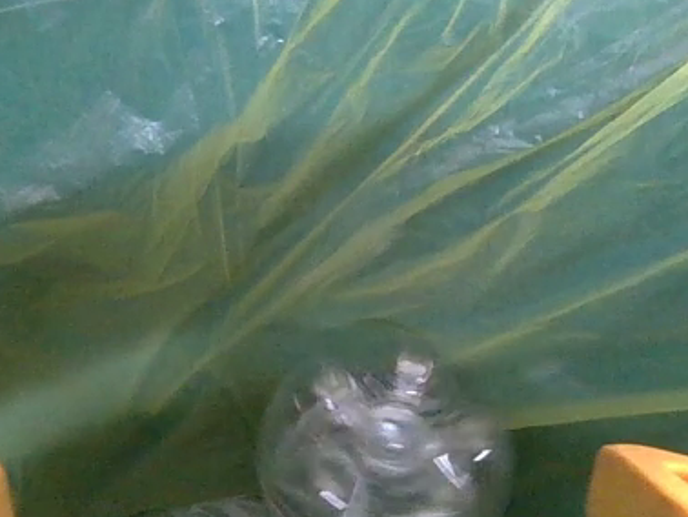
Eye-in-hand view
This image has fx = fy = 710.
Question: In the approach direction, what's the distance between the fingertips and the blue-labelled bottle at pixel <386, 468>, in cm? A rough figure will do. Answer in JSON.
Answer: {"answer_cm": 2}

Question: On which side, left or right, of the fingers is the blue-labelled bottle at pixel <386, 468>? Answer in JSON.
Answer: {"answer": "right"}

